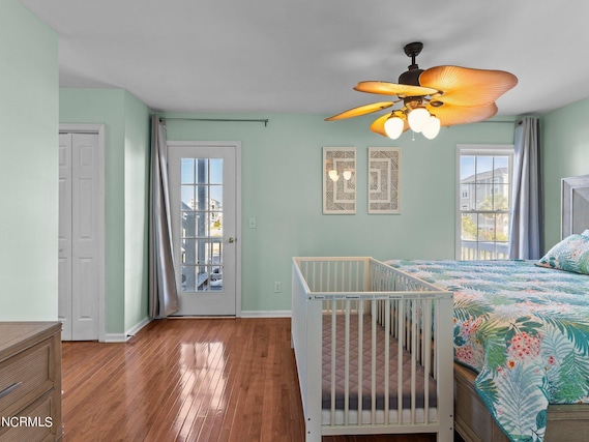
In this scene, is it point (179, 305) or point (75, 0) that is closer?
point (75, 0)

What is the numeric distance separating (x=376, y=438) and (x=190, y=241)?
2.87 metres

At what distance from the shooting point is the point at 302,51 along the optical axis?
2.46 metres

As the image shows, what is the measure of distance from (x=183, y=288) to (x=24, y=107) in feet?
8.30

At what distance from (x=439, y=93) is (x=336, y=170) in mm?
2001

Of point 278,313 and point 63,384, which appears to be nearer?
point 63,384

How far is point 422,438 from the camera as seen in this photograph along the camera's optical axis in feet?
6.05

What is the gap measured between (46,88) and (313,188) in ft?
8.73

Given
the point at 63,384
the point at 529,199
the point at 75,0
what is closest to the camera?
the point at 75,0

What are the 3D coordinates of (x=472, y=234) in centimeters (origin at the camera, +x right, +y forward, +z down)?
(221, 419, 17)

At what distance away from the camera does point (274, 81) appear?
3010 mm

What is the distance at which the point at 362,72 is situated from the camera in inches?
112

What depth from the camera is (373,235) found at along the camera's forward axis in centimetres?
407

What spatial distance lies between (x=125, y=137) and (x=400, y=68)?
2578mm

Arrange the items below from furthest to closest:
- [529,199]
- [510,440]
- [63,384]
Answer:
[529,199] > [63,384] > [510,440]

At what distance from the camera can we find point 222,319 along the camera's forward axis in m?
3.90

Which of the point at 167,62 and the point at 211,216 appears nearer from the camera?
the point at 167,62

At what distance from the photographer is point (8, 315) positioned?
185cm

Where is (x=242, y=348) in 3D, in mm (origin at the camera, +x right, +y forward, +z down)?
(-471, 3046, 1156)

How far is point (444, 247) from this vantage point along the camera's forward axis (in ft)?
13.5

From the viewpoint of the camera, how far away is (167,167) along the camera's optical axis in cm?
389

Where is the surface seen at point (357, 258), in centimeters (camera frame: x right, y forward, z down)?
(61, 323, 36)

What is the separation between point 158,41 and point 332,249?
2731 mm
